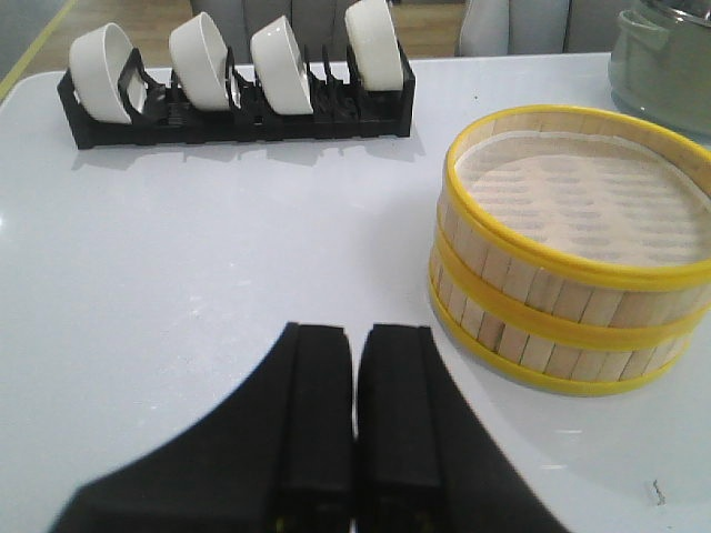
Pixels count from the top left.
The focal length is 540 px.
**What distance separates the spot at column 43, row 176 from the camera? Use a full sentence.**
The camera is separated from the spot at column 43, row 176 by 611 mm.

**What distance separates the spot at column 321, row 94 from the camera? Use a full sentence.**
The camera is separated from the spot at column 321, row 94 by 717 mm.

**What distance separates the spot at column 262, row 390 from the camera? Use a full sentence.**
The camera is separated from the spot at column 262, row 390 by 88 mm.

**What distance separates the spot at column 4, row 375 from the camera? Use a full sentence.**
The camera is separated from the spot at column 4, row 375 by 417 mm.

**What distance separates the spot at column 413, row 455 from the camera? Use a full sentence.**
The camera is separated from the spot at column 413, row 455 by 77 mm.

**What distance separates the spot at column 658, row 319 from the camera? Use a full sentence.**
The camera is separated from the spot at column 658, row 319 by 361 mm.

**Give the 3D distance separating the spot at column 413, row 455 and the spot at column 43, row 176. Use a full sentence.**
A string stretched from the spot at column 413, row 455 to the spot at column 43, row 176 would measure 649 mm.

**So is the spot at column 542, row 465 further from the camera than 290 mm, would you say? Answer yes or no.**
yes

